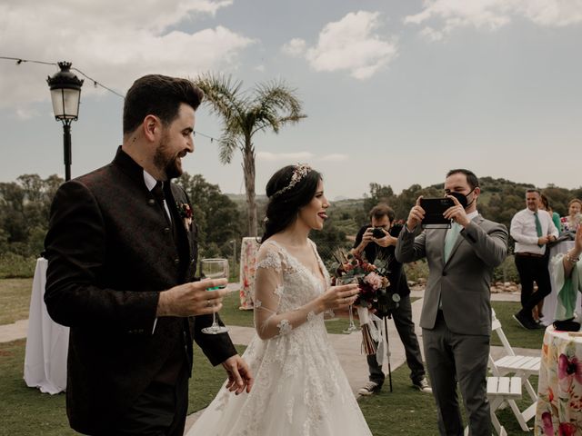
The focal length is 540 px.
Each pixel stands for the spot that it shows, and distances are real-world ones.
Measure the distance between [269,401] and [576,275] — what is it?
354 centimetres

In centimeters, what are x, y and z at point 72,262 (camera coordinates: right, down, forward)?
(-74, 15, 183)

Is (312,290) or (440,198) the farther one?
(440,198)

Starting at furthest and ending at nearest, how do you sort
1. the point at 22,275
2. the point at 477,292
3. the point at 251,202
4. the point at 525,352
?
the point at 22,275
the point at 251,202
the point at 525,352
the point at 477,292

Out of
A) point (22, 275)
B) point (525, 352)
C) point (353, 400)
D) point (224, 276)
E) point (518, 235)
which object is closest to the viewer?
point (224, 276)

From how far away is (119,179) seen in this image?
2.11 m

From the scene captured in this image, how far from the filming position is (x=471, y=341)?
160 inches

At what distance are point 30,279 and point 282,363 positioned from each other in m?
21.4

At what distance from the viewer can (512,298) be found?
13.1 m

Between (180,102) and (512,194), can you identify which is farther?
(512,194)

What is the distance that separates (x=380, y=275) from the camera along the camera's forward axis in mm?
4254

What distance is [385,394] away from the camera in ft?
20.4

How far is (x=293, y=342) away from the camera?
3.39 meters

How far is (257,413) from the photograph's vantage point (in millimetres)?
3270

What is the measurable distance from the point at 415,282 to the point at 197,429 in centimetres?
1283

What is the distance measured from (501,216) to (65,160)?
55.8ft

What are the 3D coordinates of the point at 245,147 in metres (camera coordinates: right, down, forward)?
(-1.16, -1.82, 13.97)

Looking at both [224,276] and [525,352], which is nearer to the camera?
[224,276]

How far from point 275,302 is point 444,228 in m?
1.65

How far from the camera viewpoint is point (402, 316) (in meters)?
6.59

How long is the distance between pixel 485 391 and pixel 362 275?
1.27 meters

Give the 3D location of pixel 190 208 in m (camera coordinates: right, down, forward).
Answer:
(-0.44, -0.04, 2.40)

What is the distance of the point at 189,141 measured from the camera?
7.29 feet
